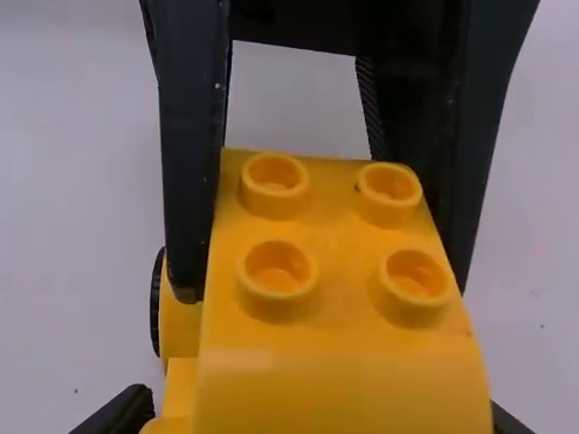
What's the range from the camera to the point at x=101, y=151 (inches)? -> The camera is 6.4 in from the point at x=101, y=151.
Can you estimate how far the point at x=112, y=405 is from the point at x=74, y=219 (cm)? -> Around 7.9 cm.
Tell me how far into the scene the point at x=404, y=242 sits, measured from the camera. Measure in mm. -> The point at x=404, y=242 sits about 62 mm away.
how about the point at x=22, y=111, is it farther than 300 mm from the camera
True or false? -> False.
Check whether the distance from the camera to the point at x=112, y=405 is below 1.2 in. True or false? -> False.
